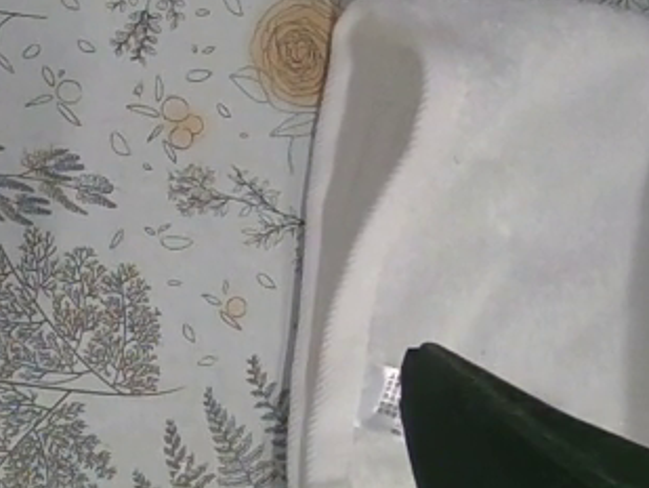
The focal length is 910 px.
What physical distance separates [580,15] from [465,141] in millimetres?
67

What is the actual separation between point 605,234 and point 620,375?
5.8 cm

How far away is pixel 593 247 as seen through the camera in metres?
0.38

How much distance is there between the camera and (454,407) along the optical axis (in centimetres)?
13.0

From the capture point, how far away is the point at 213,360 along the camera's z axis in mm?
316

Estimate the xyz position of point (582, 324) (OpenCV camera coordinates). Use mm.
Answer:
(98, 32, 382)

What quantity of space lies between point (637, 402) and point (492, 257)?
0.09m

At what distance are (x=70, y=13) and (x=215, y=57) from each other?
52mm

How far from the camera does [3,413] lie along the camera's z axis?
285mm

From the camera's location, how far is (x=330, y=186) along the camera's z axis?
1.070ft

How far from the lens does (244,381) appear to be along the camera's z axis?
32.2cm

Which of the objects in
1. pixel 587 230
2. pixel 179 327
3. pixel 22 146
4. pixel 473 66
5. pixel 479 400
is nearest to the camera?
pixel 479 400

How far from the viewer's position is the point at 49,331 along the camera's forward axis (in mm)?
290

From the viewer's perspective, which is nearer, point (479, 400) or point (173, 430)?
point (479, 400)

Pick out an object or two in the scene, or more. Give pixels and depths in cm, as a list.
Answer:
- white towel (553,211): 36.6 cm

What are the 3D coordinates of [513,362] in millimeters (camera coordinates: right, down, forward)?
(70, 46, 369)

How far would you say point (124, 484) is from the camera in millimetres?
306
